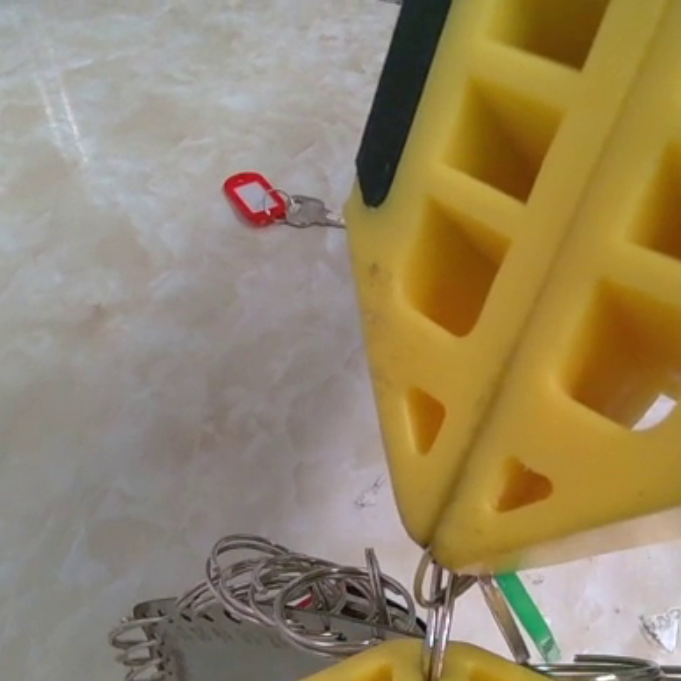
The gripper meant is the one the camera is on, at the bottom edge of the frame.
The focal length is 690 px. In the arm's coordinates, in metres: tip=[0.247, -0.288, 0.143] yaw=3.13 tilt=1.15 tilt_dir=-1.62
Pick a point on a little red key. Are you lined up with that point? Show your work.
Little red key: at (250, 192)
Going straight down, the gripper lands at: (429, 679)
Gap right in the image ≈ -0.086 m
Gap up in the image ≈ 0.297 m
Image right, in the arm's axes = (cos(yaw), sin(yaw)) = (cos(3.13), sin(3.13)) = (-1.000, 0.012)
Image up, in the arm's axes = (-sin(yaw), cos(yaw)) = (-0.012, -1.000)
Move = gap right · image right + gap up · image up = -0.086 · (-1.000, 0.012) + 0.297 · (-0.012, -1.000) = (0.082, -0.298) m
Goal = tip + move = (0.247, -0.288) + (0.082, -0.298) = (0.329, -0.586) m
Distance to move = √(0.082² + (-0.298)²) = 0.309 m
Lined up (within 0.02 m)? 0.309 ≥ 0.02, so no
